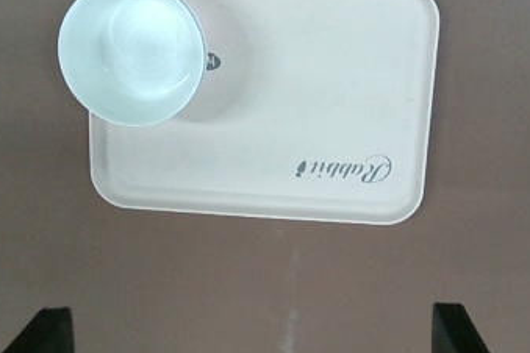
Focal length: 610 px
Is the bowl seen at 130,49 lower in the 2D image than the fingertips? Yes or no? no
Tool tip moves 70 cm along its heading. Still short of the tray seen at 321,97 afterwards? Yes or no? no
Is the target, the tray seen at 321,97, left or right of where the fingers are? right
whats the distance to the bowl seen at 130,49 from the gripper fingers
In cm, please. 39.9
